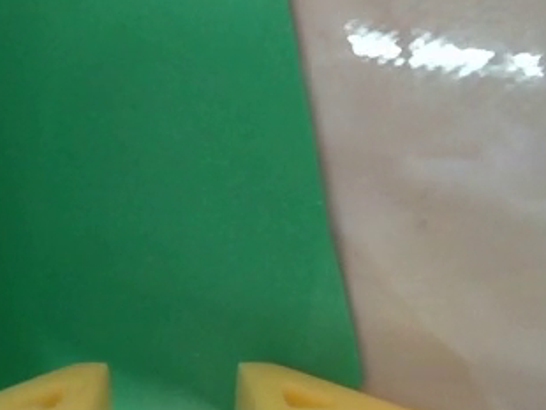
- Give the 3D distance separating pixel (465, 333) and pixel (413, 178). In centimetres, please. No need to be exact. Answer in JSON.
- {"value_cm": 2}
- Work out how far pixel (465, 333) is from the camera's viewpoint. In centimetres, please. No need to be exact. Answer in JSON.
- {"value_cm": 8}
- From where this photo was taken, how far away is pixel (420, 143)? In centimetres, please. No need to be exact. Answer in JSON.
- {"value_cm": 8}
